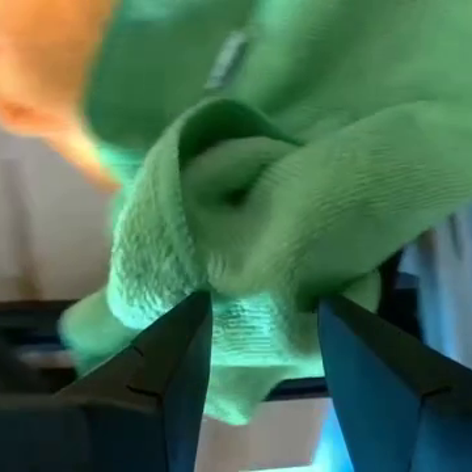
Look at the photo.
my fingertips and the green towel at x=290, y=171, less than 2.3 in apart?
yes
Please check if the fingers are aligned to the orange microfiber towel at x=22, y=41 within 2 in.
no
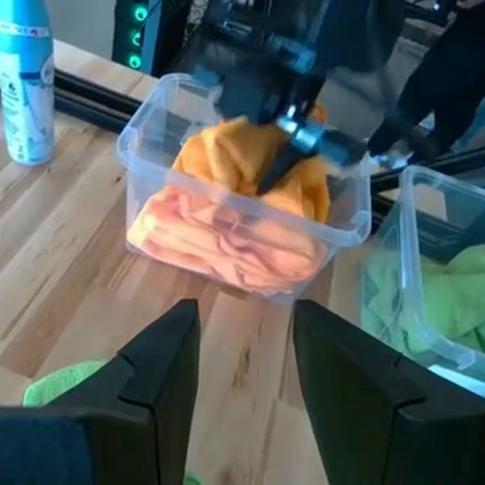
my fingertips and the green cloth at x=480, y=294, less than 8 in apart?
no
